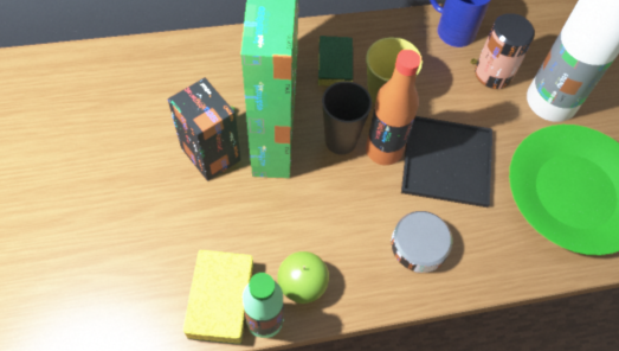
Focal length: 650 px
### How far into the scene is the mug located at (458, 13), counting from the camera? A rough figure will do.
About 105 cm.

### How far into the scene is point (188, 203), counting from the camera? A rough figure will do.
About 97 cm.

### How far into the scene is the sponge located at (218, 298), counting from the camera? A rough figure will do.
About 86 cm.

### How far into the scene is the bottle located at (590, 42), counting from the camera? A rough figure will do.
About 89 cm.

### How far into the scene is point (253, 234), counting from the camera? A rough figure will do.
About 95 cm.

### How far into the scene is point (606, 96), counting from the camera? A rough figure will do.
About 109 cm.

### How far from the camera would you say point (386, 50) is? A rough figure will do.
About 103 cm.

